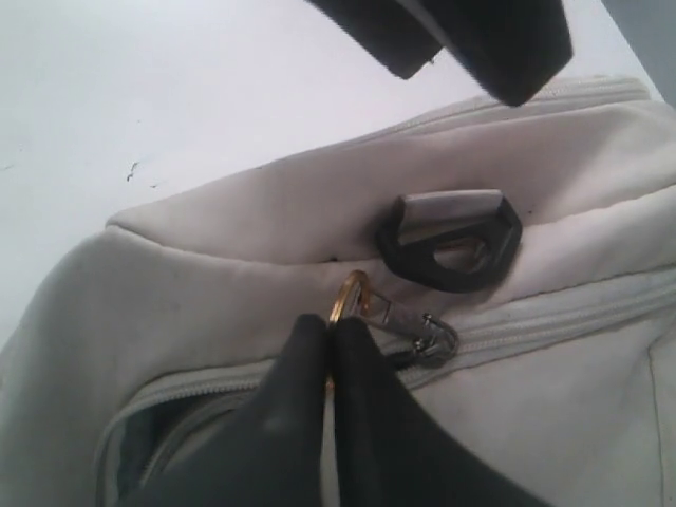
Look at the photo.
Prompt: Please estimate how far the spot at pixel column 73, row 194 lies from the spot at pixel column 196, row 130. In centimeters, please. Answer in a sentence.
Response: The 3D distance between the spot at pixel column 73, row 194 and the spot at pixel column 196, row 130 comes to 8.7 cm.

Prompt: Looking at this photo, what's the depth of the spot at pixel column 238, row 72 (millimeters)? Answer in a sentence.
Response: The distance between the lens and the spot at pixel column 238, row 72 is 380 mm.

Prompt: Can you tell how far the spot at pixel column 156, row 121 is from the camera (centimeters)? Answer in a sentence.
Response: Measured from the camera, the spot at pixel column 156, row 121 is 35.1 cm away.

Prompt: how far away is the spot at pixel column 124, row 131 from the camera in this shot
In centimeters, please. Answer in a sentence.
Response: The depth of the spot at pixel column 124, row 131 is 34.4 cm.

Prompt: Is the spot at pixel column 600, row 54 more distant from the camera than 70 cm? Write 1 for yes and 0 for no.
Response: 0

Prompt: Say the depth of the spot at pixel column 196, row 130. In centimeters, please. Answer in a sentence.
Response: The spot at pixel column 196, row 130 sits 35.3 cm from the camera.

